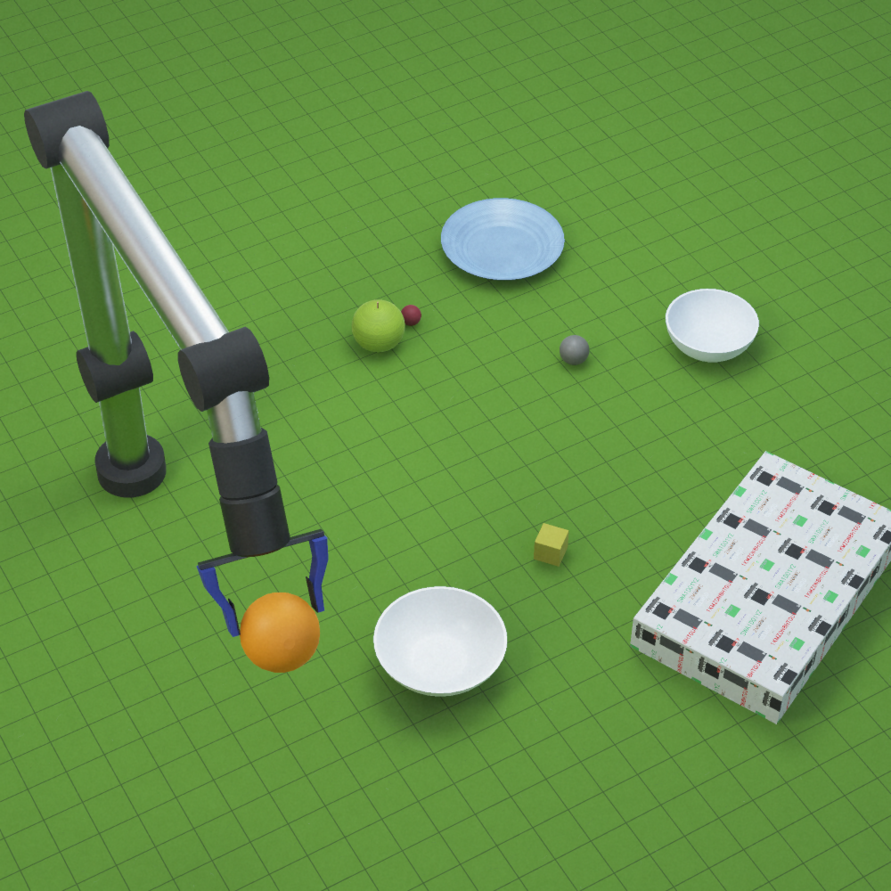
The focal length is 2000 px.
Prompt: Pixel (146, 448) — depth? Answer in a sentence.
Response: The scene depth at pixel (146, 448) is 2.47 metres.

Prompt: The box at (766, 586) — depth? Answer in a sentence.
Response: The scene depth at the box at (766, 586) is 2.33 metres.

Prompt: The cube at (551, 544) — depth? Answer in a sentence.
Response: The scene depth at the cube at (551, 544) is 2.40 metres.

